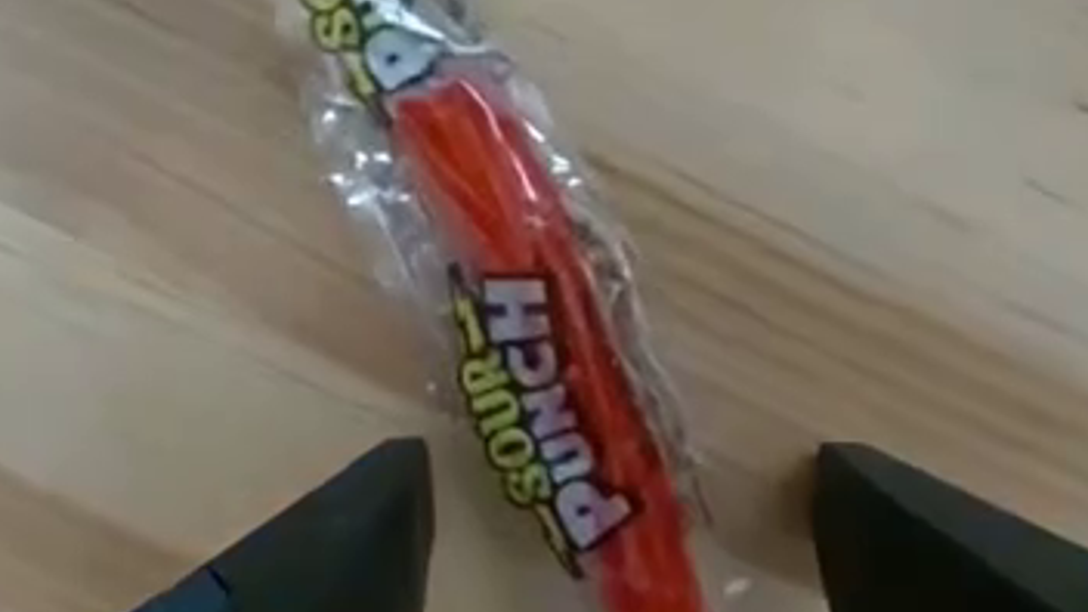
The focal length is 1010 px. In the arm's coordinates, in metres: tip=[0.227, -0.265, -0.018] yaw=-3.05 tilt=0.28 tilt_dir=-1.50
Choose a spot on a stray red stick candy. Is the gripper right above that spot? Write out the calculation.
Stray red stick candy: at (554, 418)
Where the gripper would land: (640, 476)
Error right in the image ≈ -0.010 m
Error up in the image ≈ 0.009 m
Image right, in the arm's axes = (cos(yaw), sin(yaw)) = (cos(-3.05), sin(-3.05)) = (-0.996, -0.091)
Image up, in the arm's axes = (-sin(yaw), cos(yaw)) = (0.091, -0.996)
Move = error right × image right + error up × image up = -0.010 × (-0.996, -0.091) + 0.009 × (0.091, -0.996) = (0.011, -0.008) m
Target = tip + move = (0.227, -0.265) + (0.011, -0.008) = (0.238, -0.273) m
Length of the move = √(0.011² + (-0.008)²) = 0.014 m
Lined up (within 0.02 m)? 0.014 < 0.02, so yes
